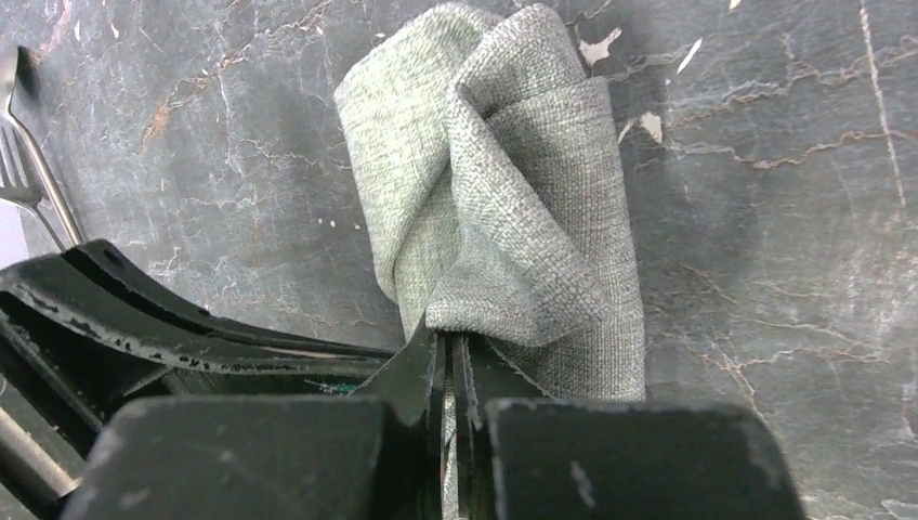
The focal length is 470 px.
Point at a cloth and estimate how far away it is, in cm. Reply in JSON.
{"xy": [476, 113], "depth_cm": 11.4}
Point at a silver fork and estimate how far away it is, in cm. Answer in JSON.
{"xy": [21, 192], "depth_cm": 36.3}
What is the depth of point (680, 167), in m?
0.117
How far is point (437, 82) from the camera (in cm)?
12.7
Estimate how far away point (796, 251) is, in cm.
10.8
